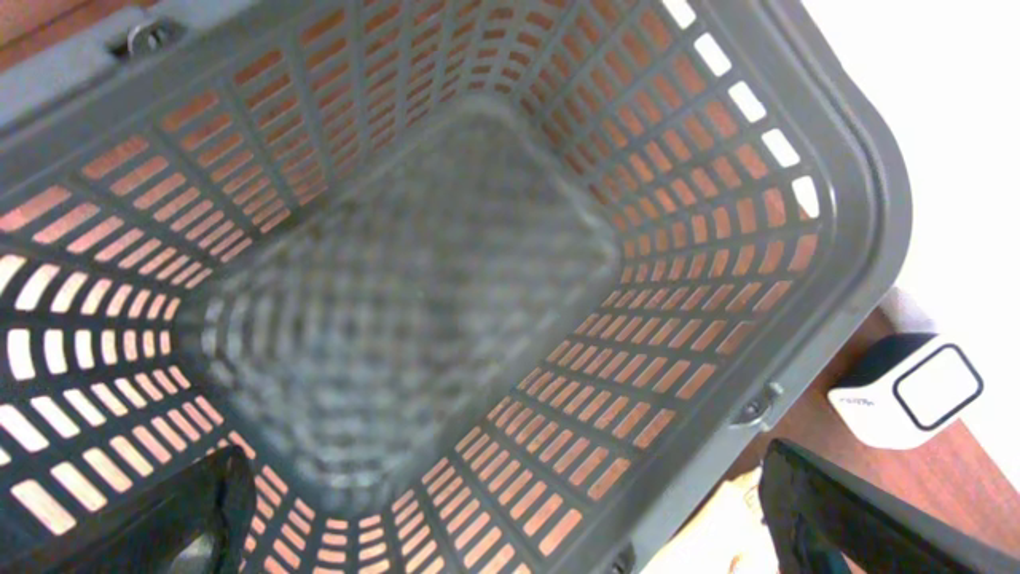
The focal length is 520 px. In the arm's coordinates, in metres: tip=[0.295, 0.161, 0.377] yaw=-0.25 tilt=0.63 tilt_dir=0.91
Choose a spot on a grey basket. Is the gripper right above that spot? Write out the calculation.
Grey basket: at (462, 249)
Spot straight below the gripper: (390, 373)
Offset right in the image ≈ 0.061 m
Offset up in the image ≈ 0.110 m
Image right, in the arm's axes = (cos(yaw), sin(yaw)) = (cos(-0.25), sin(-0.25)) = (0.969, -0.247)
Image up, in the arm's axes = (-sin(yaw), cos(yaw)) = (0.247, 0.969)
Move = offset right × image right + offset up × image up = 0.061 × (0.969, -0.247) + 0.110 × (0.247, 0.969) = (0.086, 0.092) m
Target = tip + move = (0.295, 0.161) + (0.086, 0.092) = (0.381, 0.253) m
Distance to move = √(0.086² + 0.092²) = 0.126 m
Lined up (within 0.02 m)? 0.126 ≥ 0.02, so no
